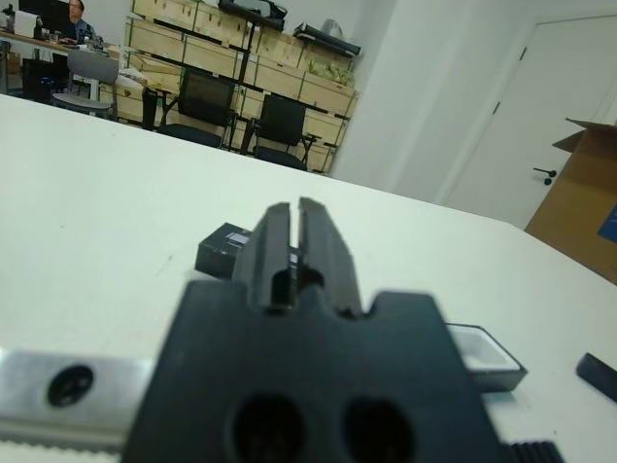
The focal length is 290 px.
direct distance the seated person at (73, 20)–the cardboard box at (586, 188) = 359 cm.
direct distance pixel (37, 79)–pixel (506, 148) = 393 cm.
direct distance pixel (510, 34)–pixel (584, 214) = 214 cm.
